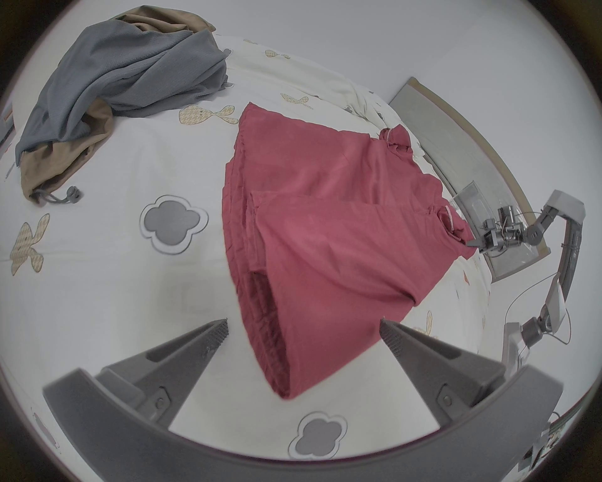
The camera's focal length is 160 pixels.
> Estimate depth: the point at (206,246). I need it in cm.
It's about 10.3 centimetres away.
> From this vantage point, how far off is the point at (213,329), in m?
The depth is 0.071 metres.
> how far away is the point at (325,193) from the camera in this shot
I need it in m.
I'd say 0.173 metres.
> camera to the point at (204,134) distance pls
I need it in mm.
That's 148 millimetres.
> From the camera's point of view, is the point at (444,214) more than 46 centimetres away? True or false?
False.
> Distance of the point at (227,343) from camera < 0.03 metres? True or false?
False.
